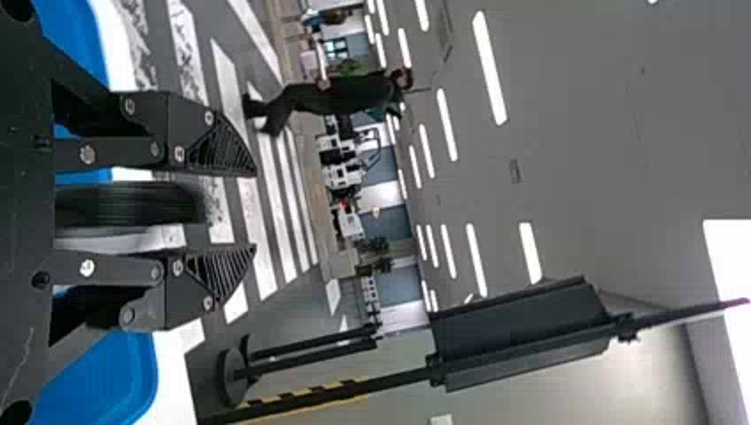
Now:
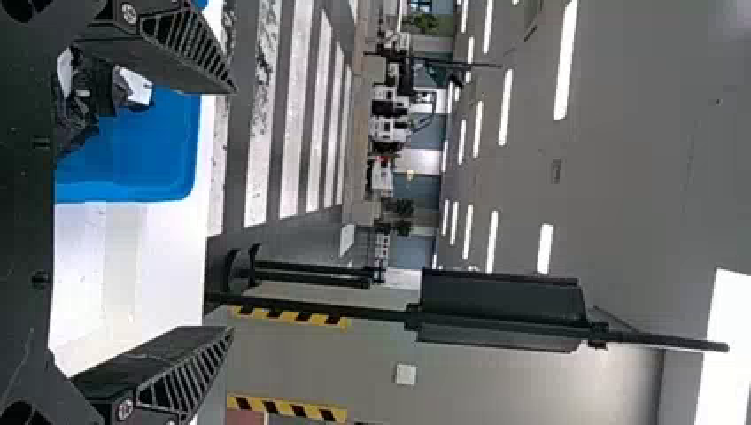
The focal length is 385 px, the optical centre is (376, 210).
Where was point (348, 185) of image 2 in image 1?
[319, 241]
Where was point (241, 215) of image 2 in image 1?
[221, 313]
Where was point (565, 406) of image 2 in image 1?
[610, 405]
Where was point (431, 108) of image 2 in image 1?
[376, 144]
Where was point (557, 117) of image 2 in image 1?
[499, 122]
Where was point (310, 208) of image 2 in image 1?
[289, 277]
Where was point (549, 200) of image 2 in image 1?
[518, 200]
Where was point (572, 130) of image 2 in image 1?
[517, 130]
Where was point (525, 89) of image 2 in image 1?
[460, 104]
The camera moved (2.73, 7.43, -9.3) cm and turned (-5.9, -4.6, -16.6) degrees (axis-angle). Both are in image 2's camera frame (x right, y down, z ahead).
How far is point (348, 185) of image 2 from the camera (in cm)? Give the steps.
Same point in image 1: (319, 241)
Lens distortion: small
Without the rotation = (319, 241) rotated by (5.9, 4.6, 16.6) degrees = (349, 189)
Parallax in y = 189 - 185 = 4 px, too small to triangulate
Depth by eye ≈ 657.4 cm
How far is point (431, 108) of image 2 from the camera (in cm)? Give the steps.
Same point in image 1: (376, 144)
Lens distortion: small
Without the rotation = (376, 144) rotated by (5.9, 4.6, 16.6) degrees = (432, 110)
Parallax in y = 110 - 108 = 2 px, too small to triangulate
Depth by eye ≈ 1082.0 cm
